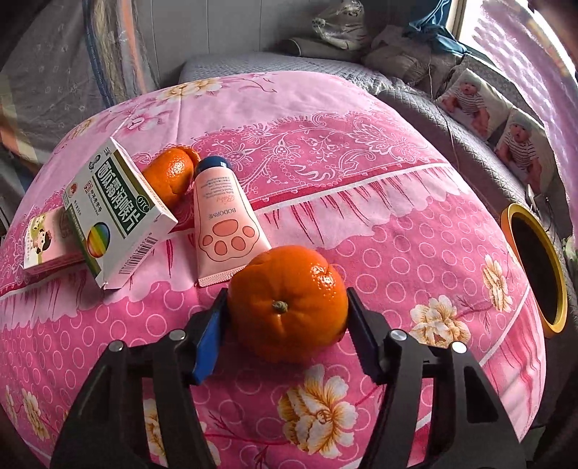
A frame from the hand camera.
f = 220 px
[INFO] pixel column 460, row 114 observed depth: 79 centimeters.
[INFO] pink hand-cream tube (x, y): column 224, row 220
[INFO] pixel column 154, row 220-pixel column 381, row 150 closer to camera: Pixel column 154, row 220.
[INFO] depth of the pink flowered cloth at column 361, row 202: 17 centimeters.
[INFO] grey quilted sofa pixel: column 420, row 114
